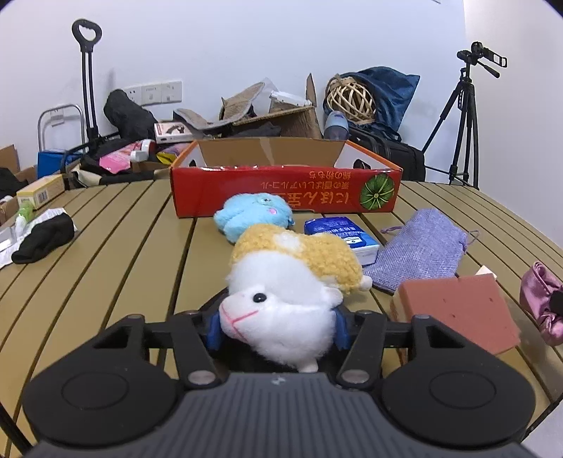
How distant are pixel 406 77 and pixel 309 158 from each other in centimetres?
65.0

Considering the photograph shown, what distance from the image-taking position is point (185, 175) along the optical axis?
0.31 metres

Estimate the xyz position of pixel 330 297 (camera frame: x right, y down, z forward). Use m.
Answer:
(0.025, 0.029, 0.123)

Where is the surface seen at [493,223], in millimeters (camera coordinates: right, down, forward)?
(417, -25, 387)

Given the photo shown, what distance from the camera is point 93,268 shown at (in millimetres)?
235

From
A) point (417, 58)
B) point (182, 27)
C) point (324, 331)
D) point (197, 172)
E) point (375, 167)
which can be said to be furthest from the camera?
point (417, 58)

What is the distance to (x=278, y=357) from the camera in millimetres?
112

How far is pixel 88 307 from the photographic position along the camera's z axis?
18.7 centimetres

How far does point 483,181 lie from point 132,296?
221.1cm

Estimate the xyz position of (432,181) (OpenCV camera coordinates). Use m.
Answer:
(0.771, -0.277, 1.148)

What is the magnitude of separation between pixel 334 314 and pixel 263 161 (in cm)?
46.8

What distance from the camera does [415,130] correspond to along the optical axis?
42.91 inches

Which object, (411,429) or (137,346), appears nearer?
(411,429)

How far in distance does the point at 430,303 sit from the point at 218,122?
1.973 ft

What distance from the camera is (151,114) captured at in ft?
2.77

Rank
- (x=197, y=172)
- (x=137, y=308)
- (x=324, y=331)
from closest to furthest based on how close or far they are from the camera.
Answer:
(x=324, y=331) < (x=137, y=308) < (x=197, y=172)

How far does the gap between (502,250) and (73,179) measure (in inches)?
37.74

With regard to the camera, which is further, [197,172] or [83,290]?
[197,172]

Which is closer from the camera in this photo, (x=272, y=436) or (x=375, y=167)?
(x=272, y=436)

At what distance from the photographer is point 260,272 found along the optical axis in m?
0.13

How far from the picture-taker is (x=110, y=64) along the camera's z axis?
749 mm

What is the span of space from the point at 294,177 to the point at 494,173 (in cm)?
193.2

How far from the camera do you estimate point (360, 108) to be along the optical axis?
2.762ft
